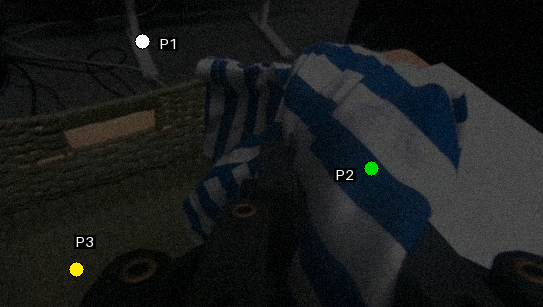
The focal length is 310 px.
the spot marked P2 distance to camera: 70mm
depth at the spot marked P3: 276mm
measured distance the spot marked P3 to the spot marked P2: 305mm
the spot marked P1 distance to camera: 1549mm
